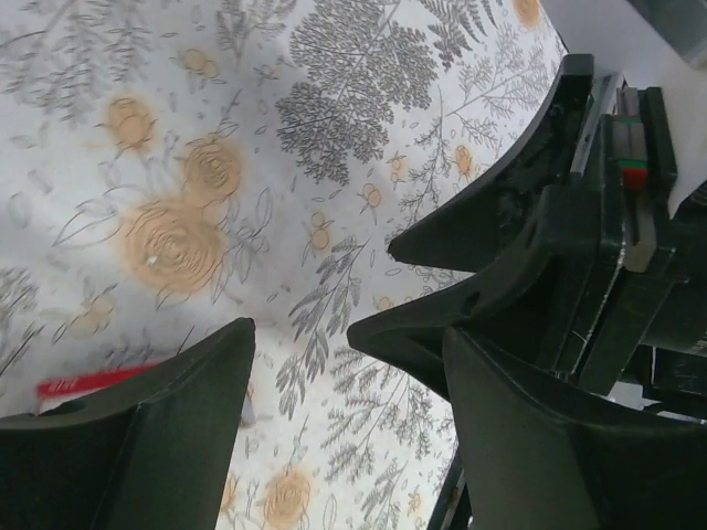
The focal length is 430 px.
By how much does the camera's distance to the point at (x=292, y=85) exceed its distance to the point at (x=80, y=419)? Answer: 0.169 m
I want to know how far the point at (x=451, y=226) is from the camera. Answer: 0.207 m
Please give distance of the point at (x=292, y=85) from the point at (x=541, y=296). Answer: 0.179 m
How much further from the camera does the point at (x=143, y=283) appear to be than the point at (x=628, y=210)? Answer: 0.080 m
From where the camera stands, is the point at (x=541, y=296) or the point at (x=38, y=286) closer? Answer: the point at (x=541, y=296)
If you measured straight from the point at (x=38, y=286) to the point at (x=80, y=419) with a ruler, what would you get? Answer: 0.131 m
